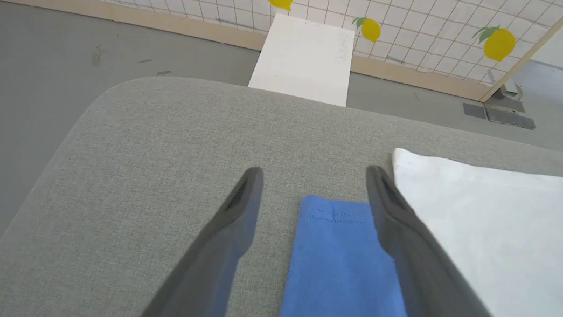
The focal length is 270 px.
Seen from the camera, which is farther off, point (482,64) or point (63,199)?
A) point (482,64) B) point (63,199)
-> A) point (482,64)
In this picture, how far from the camera is the white block seen at (305,57)?
A) 17 inches B) 26 inches
-> B) 26 inches
how far is point (168,113) from the white block seen at (305,57) in real life
A) 29 inches B) 6 inches C) 17 inches D) 10 inches
-> C) 17 inches
how far away is point (561,311) from the camera in this shot
A) 5 inches B) 8 inches
-> B) 8 inches
Compare the depth of point (168,113) and point (471,100); which is closer to the camera?
A) point (471,100) B) point (168,113)
-> B) point (168,113)
